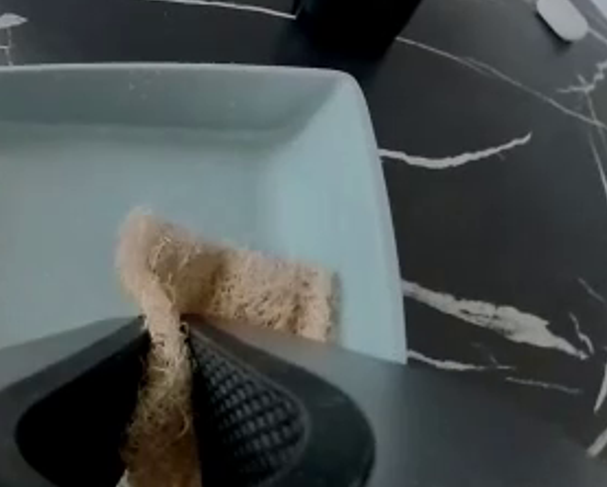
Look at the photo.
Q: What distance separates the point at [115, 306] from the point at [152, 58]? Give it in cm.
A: 12.9 centimeters
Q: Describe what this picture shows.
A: Dark gripper fingers pinch a tan, fibrous, loofah-like piece over a pale blue dish on a black surface with white marble veins.
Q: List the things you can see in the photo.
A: Gripper fingers, tan fibrous pad, pale blue dish, black marbled surface
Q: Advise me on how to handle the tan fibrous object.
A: Hold it with a gentle but steady grip so that its loose fibres don't tear or slip out.
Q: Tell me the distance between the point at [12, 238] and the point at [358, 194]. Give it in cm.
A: 13.7 centimeters
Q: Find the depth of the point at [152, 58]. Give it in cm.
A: 14.4 centimeters
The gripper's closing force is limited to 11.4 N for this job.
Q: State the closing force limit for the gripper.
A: 11.4 N
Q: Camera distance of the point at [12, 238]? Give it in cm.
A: 10.2 centimeters
